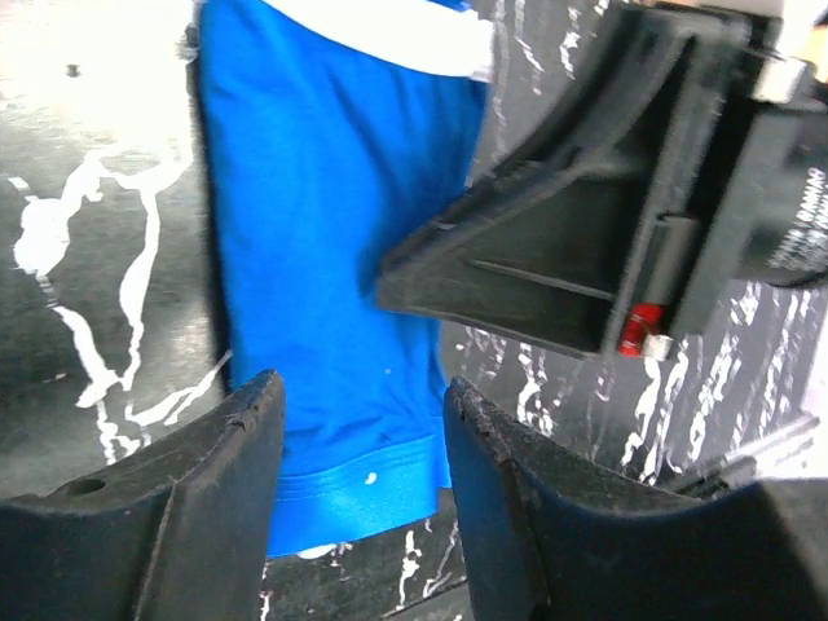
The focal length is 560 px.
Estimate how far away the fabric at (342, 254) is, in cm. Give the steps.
True span ≈ 17.1 cm
Edge pixels: (342, 44), (342, 541)
Span in pixels = 541 - 44 = 497 px
Depth = focal length × true span / span in pixels = 560 × 17.1 / 497 = 19.3 cm
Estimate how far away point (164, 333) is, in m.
0.179
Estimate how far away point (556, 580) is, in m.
0.059
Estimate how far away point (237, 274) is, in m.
0.177
